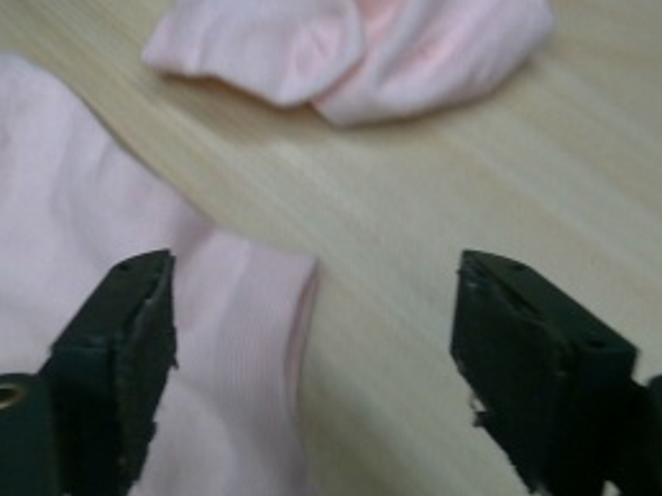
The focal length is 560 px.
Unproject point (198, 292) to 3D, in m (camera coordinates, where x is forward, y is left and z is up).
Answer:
(0.145, 0.035, -0.012)

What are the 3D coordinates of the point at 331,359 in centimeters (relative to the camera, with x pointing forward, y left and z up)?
(14.5, 0.0, -2.9)

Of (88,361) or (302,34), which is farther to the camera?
(302,34)

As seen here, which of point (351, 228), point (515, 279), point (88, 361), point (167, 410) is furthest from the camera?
point (351, 228)

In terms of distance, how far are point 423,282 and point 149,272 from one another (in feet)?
0.29

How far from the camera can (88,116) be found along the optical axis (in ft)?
0.54

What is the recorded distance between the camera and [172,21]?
17.3 cm

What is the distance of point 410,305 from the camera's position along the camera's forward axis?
0.501 feet

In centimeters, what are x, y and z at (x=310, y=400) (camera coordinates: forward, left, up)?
(14.1, 0.5, -3.9)

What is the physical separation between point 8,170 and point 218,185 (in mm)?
64

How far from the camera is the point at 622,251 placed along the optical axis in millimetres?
162

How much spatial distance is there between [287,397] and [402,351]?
0.106ft

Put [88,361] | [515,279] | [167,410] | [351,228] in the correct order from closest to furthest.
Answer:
[88,361], [515,279], [167,410], [351,228]

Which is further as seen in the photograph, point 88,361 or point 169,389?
point 169,389

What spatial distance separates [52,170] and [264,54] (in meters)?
0.07

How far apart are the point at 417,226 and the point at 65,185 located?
0.339 feet

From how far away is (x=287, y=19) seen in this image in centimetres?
16.9

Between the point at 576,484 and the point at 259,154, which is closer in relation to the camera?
the point at 576,484

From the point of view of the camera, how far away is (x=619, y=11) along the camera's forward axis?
7.90 inches

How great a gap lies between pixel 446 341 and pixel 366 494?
0.143 ft

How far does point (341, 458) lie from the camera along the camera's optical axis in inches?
5.31

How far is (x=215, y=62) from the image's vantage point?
166 mm

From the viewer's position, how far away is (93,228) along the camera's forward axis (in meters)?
0.15
